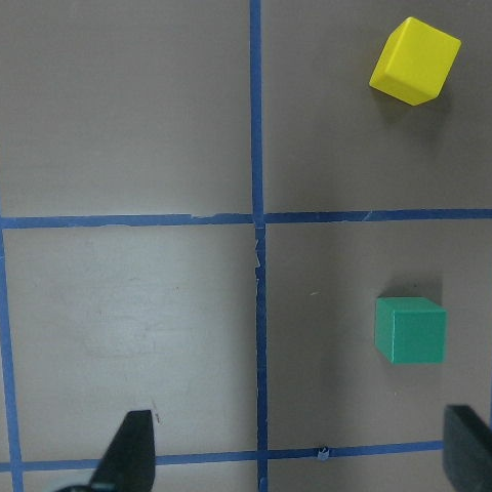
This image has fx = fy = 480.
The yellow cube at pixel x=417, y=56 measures 6.0 cm across.
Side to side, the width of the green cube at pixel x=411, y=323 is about 6.4 cm.
